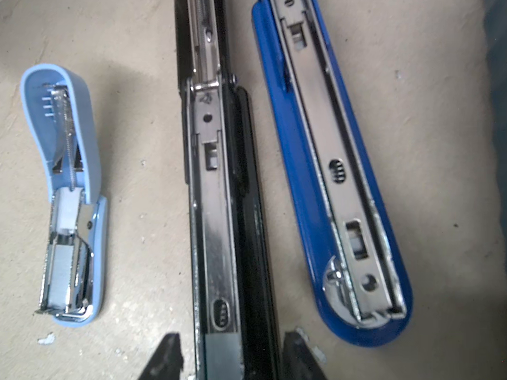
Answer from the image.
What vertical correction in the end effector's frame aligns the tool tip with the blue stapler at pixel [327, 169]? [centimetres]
In the gripper's own frame, the vertical correction needed to align with the blue stapler at pixel [327, 169] is 3.6 centimetres up.
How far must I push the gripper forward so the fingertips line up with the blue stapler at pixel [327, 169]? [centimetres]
The blue stapler at pixel [327, 169] is 4.3 centimetres ahead.
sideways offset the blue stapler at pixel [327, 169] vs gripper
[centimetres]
Close to 3.6 centimetres to the right.
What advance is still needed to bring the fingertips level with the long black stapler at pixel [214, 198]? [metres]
Approximately 0.045 metres.
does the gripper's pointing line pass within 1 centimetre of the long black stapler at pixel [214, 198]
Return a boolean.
False
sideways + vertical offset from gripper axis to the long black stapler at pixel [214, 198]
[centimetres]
To center the long black stapler at pixel [214, 198] on the tool axis, the gripper moves 0.5 centimetres to the left and 2.4 centimetres up.
